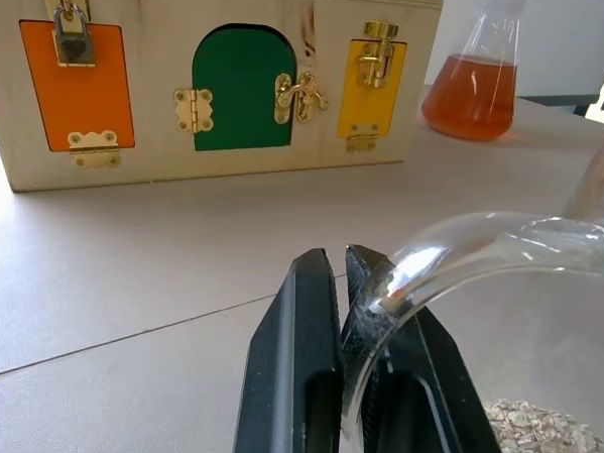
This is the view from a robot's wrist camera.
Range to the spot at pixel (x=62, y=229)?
8.2in

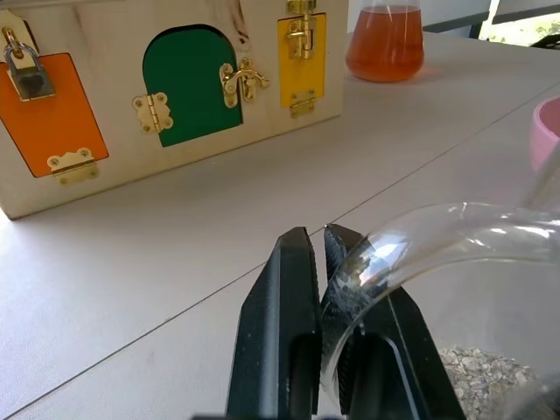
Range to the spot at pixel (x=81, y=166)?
9.0in

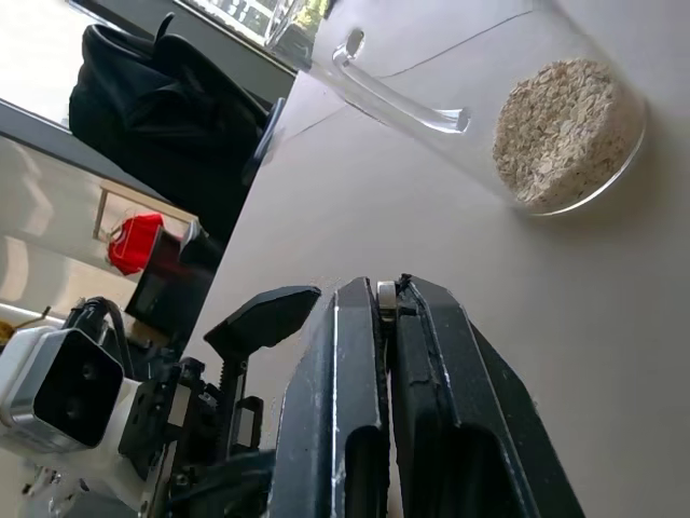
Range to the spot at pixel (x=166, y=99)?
36.4in

